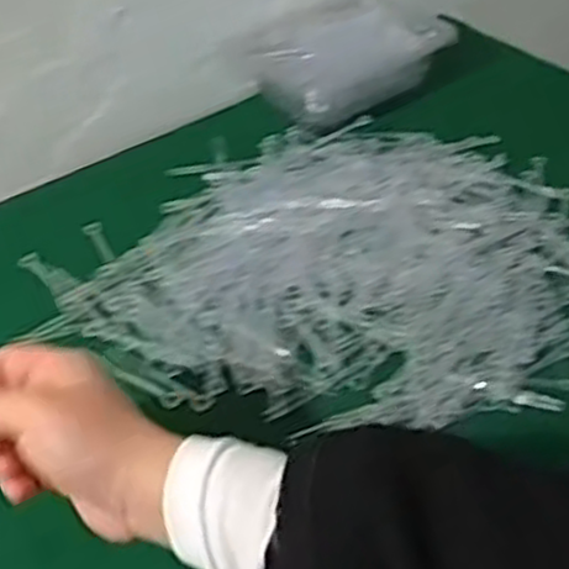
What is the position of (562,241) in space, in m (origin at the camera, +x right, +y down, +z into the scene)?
(0.201, -0.031, 0.639)

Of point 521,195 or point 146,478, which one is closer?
point 146,478

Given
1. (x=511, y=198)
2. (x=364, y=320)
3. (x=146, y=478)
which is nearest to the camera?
(x=146, y=478)

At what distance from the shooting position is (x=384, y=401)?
543 mm

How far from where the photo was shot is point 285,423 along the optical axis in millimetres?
543

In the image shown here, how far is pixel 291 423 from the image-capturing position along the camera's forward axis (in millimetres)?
541

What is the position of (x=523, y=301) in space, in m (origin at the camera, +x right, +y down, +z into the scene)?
(0.159, 0.012, 0.591)

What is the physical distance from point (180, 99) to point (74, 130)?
107 mm

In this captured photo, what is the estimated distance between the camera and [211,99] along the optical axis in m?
0.80

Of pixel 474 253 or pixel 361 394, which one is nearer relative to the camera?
pixel 361 394

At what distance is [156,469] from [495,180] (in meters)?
0.39

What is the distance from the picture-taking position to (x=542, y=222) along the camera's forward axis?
65.1 cm

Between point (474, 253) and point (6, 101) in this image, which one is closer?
point (474, 253)

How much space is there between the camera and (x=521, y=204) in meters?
0.67

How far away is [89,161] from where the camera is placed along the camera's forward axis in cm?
74.7

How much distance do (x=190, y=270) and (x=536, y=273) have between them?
0.24 m

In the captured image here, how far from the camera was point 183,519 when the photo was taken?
395 millimetres

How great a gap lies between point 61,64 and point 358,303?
32.0 cm

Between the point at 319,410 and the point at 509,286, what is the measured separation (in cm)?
15.9

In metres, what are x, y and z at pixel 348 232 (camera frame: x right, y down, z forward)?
(0.047, -0.038, 0.653)

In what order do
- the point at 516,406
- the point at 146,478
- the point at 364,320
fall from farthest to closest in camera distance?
the point at 364,320 > the point at 516,406 > the point at 146,478

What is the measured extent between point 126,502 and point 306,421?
159mm

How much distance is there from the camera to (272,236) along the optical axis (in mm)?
646
